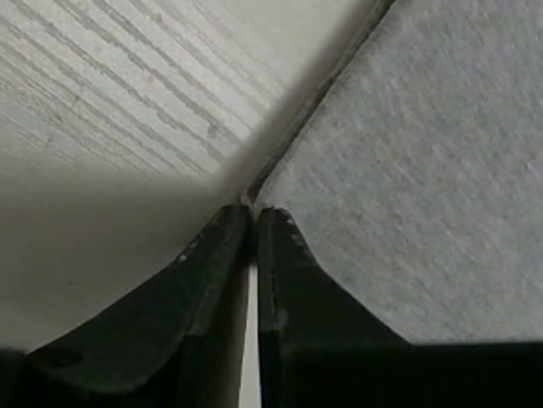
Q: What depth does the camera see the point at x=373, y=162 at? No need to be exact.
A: ~0.18 m
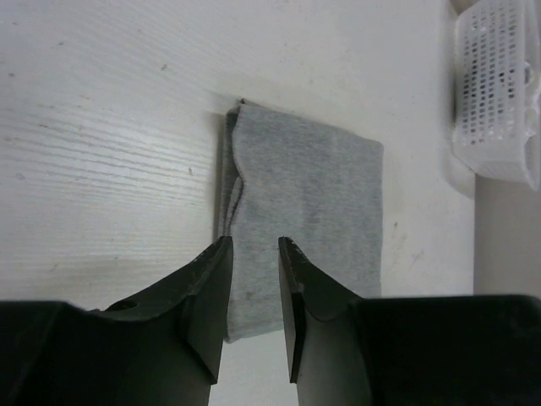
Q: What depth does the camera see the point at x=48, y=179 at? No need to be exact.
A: ~0.16 m
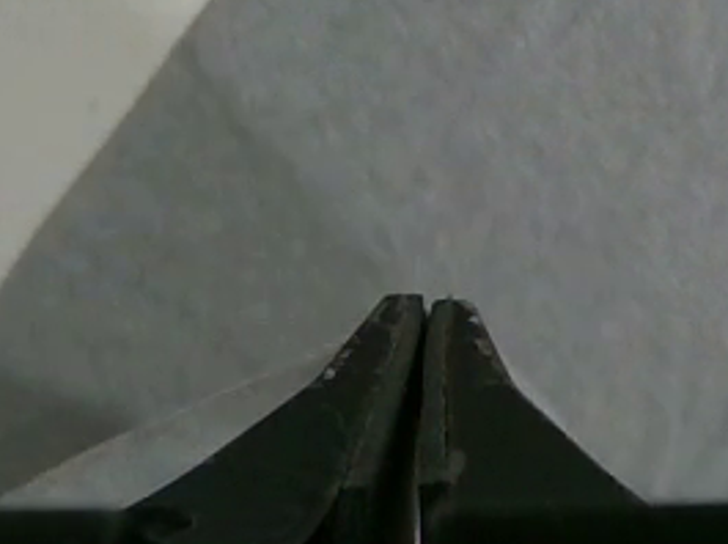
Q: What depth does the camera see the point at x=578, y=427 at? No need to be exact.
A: ~0.37 m
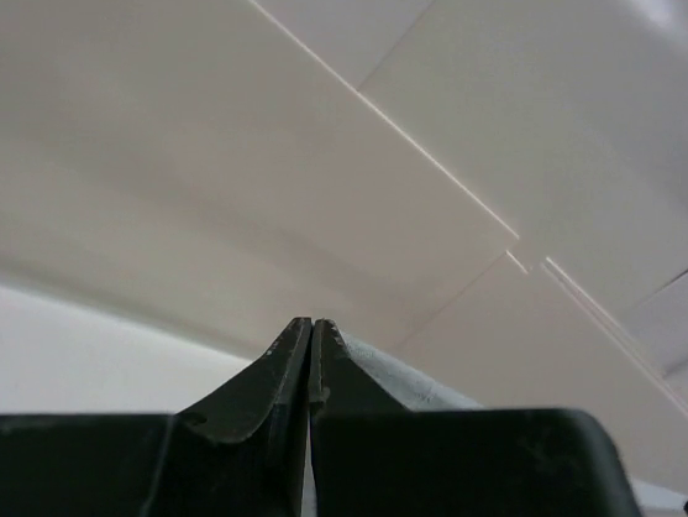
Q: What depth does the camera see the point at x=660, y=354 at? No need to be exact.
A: ~1.41 m
